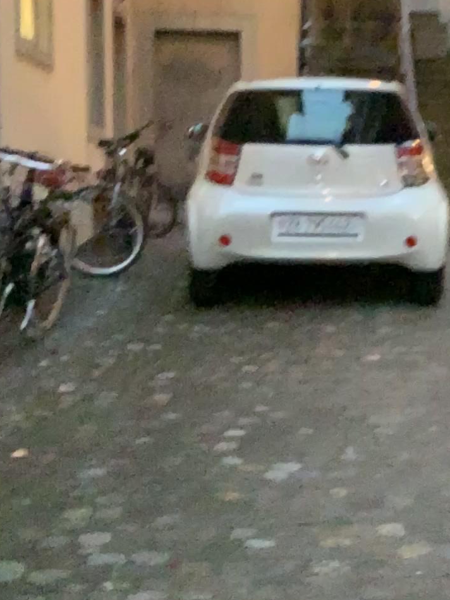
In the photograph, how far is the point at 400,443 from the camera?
3775 mm

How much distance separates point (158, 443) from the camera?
3.87 metres

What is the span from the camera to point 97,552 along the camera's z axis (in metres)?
2.93

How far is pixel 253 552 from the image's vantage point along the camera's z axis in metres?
2.90

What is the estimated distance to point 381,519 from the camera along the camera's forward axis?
10.1ft

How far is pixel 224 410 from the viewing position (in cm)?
425
